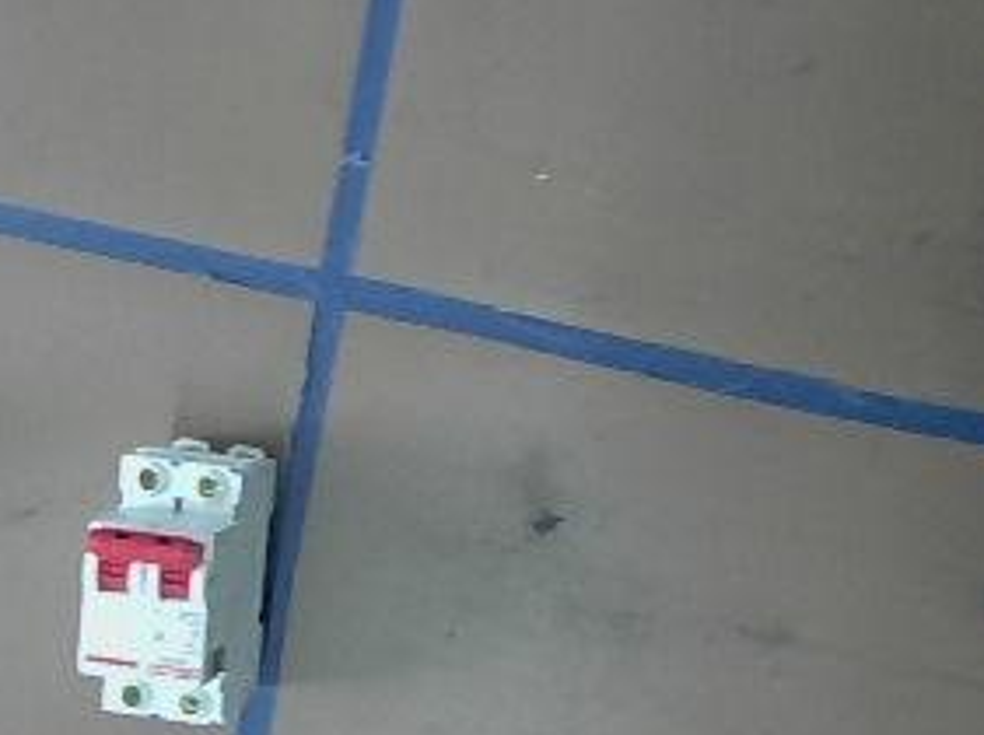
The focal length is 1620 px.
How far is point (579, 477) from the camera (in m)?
0.500
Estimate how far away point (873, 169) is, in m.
0.482
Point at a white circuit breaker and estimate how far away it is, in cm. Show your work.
Position in the image: (173, 561)
Endpoints: (162, 717), (185, 438)
Apparent span = sqrt((185 - 162)^2 + (717 - 438)^2) = 280 px
Physical span: about 8.3 cm
Distance from the camera = focal length * physical span / apparent span = 1620 * 8.3 / 280 = 48.0 cm
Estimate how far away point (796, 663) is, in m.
0.497
